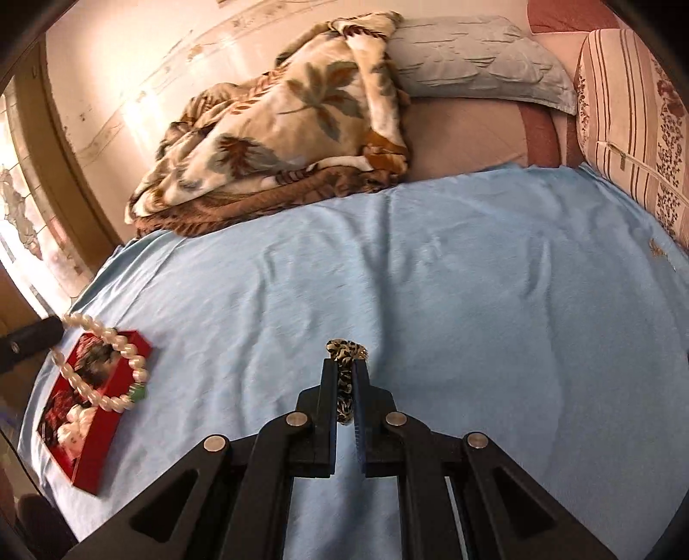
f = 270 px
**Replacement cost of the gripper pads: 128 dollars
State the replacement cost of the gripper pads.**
The replacement cost of the gripper pads is 128 dollars.

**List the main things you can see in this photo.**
Bed, blue sheet, blanket, pillows, red box, pearly beads, scrunchie, gripper

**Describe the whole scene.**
A black gripper reaches over a bed covered with a plain light blue sheet, with a small leopard-print item at its tips. A patterned blanket and several pillows or cushions are piled at the far side against a pale wall. On the left, a string of pearly beads hangs from a dark arm by an open red box with small items inside.

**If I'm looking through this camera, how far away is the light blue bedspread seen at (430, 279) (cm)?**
24

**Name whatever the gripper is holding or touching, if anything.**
A leopard-print scrunchie or similar fabric item

